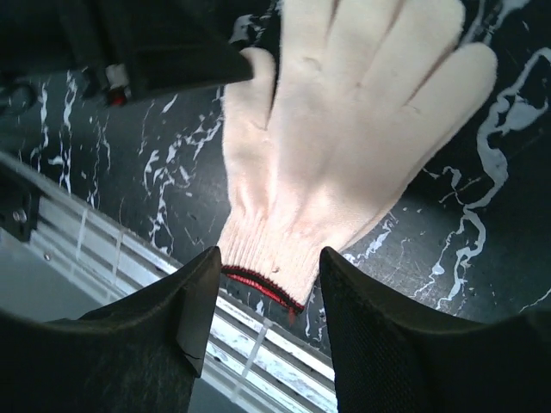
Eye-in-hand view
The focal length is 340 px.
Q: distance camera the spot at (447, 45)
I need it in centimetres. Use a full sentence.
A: As far as I can tell, the spot at (447, 45) is 17.4 centimeters from the camera.
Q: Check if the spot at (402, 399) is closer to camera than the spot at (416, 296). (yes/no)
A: Yes
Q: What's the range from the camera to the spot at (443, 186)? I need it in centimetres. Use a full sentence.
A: The camera sees the spot at (443, 186) at a depth of 19.9 centimeters.
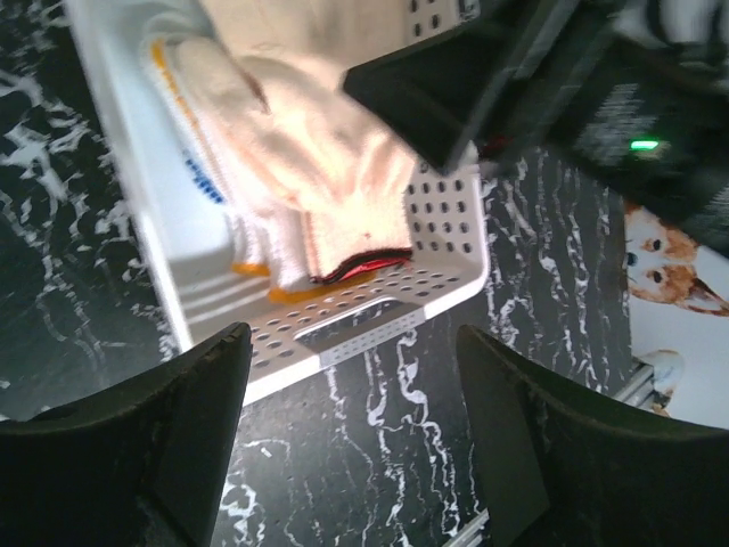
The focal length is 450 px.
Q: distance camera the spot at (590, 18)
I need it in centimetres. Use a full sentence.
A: As far as I can tell, the spot at (590, 18) is 15.6 centimeters from the camera.
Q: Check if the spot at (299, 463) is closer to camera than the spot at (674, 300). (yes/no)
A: Yes
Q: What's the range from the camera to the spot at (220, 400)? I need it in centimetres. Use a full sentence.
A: The camera sees the spot at (220, 400) at a depth of 11.5 centimeters.
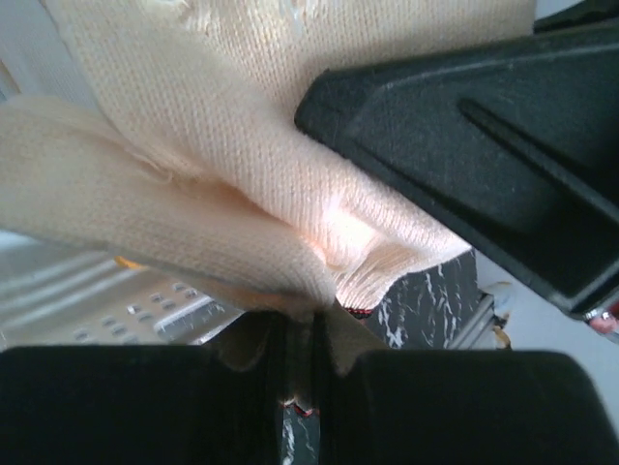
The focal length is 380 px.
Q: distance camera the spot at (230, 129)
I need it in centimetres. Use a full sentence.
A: As far as I can tell, the spot at (230, 129) is 8.9 centimeters from the camera.
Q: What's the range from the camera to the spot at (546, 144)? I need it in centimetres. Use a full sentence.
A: The camera sees the spot at (546, 144) at a depth of 8.4 centimeters.
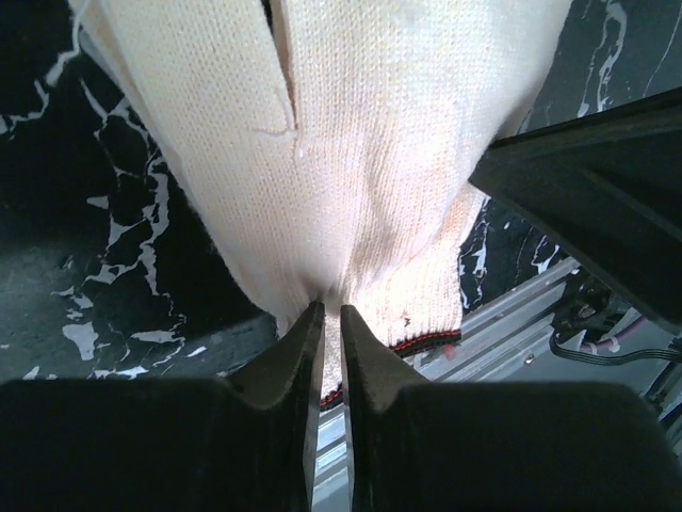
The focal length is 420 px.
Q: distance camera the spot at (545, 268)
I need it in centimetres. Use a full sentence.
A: As far as I can tell, the spot at (545, 268) is 25.2 centimeters from the camera.
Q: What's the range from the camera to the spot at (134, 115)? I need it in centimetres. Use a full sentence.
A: The camera sees the spot at (134, 115) at a depth of 9.4 centimeters.
